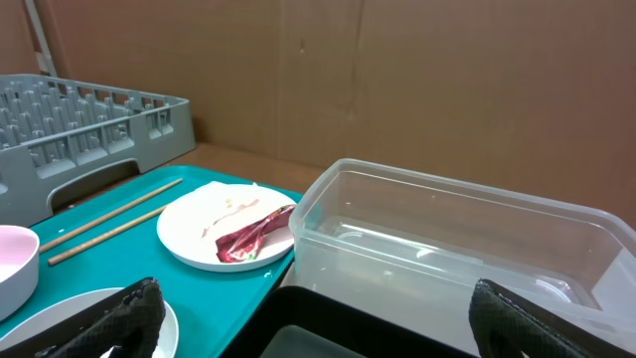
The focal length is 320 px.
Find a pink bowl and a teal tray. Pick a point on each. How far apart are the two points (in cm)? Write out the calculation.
Pink bowl: pixel (18, 239), depth: about 31.2 cm
Teal tray: pixel (213, 298), depth: about 32.4 cm
Difference across the image: about 19.7 cm
Depth difference = 32.4 - 31.2 = 1.2 cm
Distance = sqrt(difference across the image^2 + depth difference^2) = sqrt(19.7^2 + 1.2^2) = 19.7 cm
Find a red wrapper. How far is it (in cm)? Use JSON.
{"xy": [239, 244], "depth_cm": 37.3}
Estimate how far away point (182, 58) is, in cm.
67.3
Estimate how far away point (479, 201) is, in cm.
38.1
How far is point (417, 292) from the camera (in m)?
0.252
